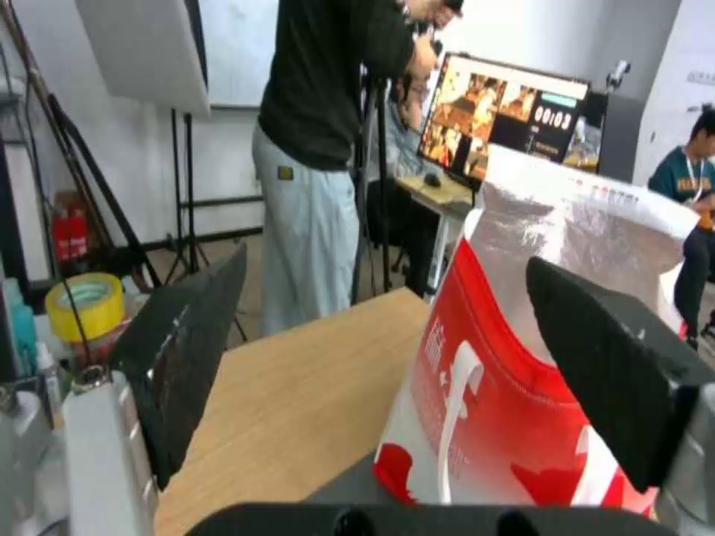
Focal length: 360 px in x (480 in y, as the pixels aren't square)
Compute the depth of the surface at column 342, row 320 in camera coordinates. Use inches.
~31.2 in.
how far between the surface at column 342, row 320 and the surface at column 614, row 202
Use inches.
~20.1 in.
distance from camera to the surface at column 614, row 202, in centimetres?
~50.2 cm.
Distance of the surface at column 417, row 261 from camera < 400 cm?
Yes.
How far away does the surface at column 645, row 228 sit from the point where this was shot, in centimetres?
~46.0 cm.
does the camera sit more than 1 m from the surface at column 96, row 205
Yes.
